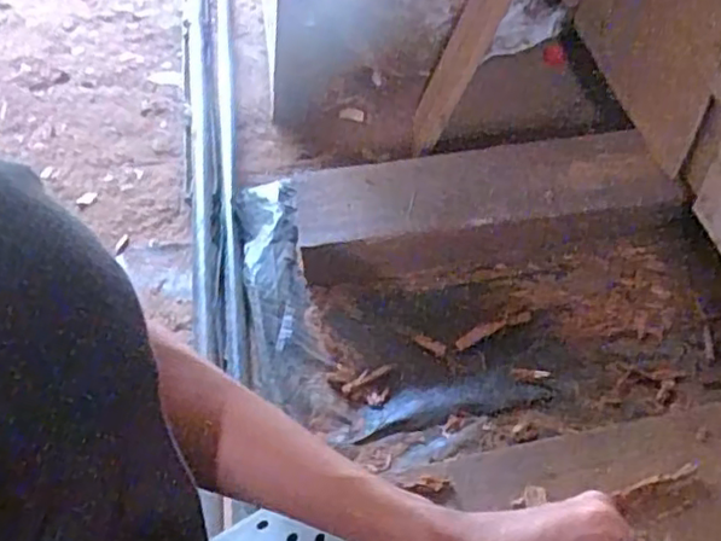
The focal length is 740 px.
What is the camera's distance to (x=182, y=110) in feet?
3.444

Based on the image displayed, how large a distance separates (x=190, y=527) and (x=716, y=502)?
374 millimetres

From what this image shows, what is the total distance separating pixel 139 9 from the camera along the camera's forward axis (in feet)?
4.112

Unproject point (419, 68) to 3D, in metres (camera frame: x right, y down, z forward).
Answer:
(0.081, -0.278, 1.013)

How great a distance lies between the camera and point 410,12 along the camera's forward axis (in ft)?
3.416

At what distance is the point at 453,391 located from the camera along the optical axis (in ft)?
2.250

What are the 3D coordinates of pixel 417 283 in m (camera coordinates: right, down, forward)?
(0.058, 0.013, 0.752)

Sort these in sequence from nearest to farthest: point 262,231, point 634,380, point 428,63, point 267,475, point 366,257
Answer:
1. point 267,475
2. point 634,380
3. point 366,257
4. point 262,231
5. point 428,63

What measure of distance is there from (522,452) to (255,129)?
1.998 feet

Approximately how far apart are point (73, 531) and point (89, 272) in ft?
0.502

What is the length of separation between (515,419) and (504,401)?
2.1 cm

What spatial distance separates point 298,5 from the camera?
1.186 meters

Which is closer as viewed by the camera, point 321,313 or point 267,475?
point 267,475

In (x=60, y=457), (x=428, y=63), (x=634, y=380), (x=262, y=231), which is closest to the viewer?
(x=60, y=457)

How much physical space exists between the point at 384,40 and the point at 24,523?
82.8 centimetres

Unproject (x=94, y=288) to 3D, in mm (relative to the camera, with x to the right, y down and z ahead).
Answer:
(-127, 8, 361)

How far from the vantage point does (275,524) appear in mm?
517

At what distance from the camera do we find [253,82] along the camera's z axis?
43.14 inches

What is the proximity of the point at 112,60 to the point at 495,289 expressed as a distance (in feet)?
2.576

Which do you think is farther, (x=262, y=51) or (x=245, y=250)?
(x=262, y=51)

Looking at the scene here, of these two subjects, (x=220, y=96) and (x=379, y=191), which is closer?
(x=379, y=191)

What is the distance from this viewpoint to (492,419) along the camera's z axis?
66.2 centimetres

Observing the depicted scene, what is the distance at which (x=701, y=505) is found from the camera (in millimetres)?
532
